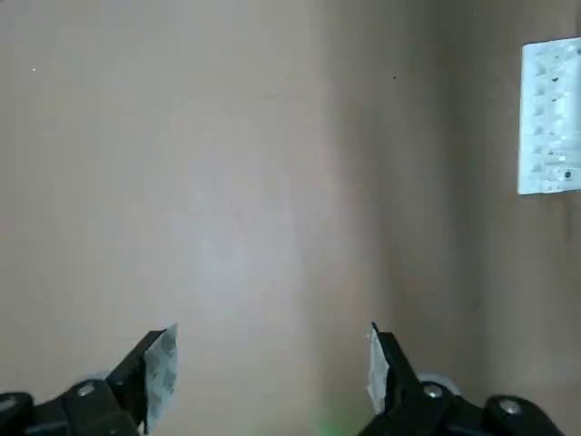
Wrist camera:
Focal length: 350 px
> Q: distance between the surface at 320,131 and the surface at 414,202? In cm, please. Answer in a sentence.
The direct distance between the surface at 320,131 and the surface at 414,202 works out to 18.8 centimetres.
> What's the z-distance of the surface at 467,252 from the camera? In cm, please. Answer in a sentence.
The image puts the surface at 467,252 at a depth of 57.9 centimetres.
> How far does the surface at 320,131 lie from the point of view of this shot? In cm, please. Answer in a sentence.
The range from the camera to the surface at 320,131 is 54.1 centimetres.
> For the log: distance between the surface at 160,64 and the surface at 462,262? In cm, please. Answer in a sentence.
Measured in 3D, the distance from the surface at 160,64 to the surface at 462,262 is 57.1 centimetres.
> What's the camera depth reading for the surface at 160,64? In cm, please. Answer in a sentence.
Measured from the camera, the surface at 160,64 is 52.2 centimetres away.
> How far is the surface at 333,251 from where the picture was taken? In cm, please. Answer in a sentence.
Along the camera's viewing axis, the surface at 333,251 is 58.1 centimetres out.
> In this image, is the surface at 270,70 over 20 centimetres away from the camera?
yes
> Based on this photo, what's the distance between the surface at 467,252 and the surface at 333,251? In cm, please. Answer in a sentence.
The distance separating the surface at 467,252 and the surface at 333,251 is roughly 22.1 centimetres.
